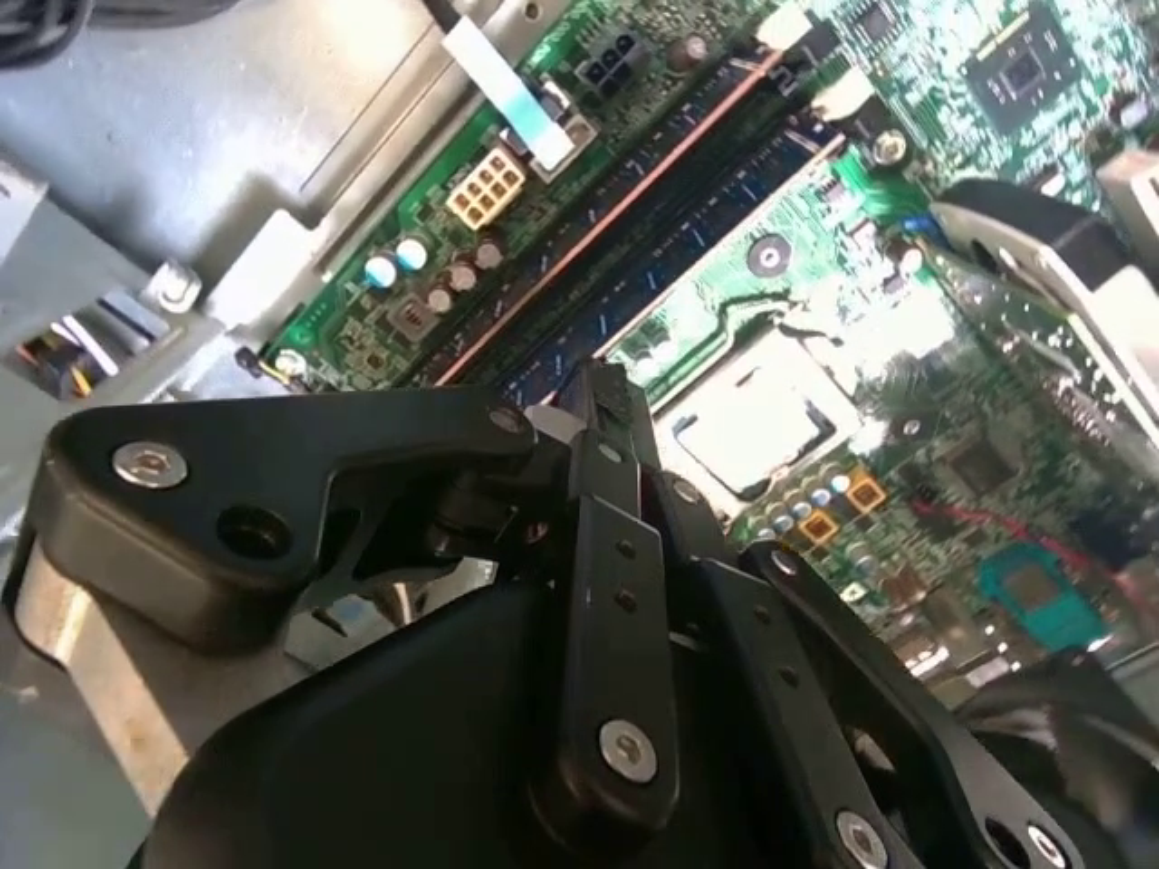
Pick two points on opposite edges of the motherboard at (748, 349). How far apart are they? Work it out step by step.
Actual size: about 20.3 cm
Edges: (263, 349), (1098, 349)
Size in the image = 1098 - 263 = 835 px
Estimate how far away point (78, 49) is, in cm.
18.2
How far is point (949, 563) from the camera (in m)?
0.253
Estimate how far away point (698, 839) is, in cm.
6.5
